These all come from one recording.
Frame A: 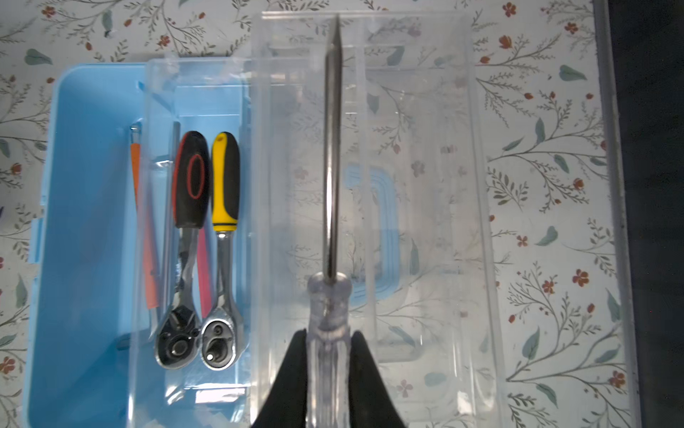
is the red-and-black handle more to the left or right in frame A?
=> Left.
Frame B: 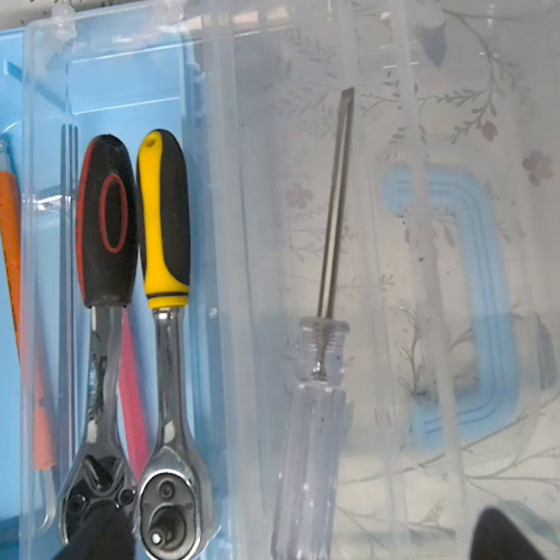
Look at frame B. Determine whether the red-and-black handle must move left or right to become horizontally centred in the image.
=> Right.
